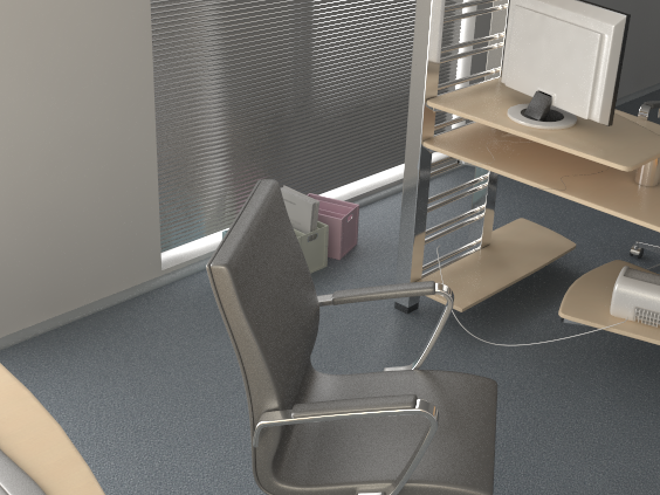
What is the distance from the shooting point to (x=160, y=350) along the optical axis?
3825 millimetres

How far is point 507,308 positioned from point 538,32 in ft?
3.89

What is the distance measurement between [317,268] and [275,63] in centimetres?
88

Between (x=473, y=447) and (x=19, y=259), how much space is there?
6.50ft

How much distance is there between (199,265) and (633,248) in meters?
1.94

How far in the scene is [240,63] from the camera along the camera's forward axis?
169 inches

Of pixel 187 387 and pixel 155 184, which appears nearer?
pixel 187 387

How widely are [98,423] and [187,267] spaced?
106cm

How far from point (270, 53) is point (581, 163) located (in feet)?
4.76

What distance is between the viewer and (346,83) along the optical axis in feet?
15.8

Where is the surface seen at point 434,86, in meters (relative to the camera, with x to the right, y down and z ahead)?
(0.38, -0.58, 3.74)

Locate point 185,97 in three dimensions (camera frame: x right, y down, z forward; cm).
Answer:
(-56, -59, 415)

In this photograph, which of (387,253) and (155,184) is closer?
(155,184)

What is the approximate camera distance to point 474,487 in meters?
2.32

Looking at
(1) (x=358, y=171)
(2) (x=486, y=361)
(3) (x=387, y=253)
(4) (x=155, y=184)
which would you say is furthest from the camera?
(1) (x=358, y=171)

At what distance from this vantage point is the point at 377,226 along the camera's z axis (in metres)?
4.85

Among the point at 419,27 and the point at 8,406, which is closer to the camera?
the point at 8,406

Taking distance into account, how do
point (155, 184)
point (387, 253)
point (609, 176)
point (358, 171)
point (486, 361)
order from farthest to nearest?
point (358, 171)
point (387, 253)
point (155, 184)
point (486, 361)
point (609, 176)

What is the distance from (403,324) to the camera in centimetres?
404

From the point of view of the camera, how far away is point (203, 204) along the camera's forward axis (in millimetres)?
4410

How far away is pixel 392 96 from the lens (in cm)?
509

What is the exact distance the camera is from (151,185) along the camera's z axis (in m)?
4.08

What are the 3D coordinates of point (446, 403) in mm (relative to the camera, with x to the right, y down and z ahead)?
(295, 395, 2612)
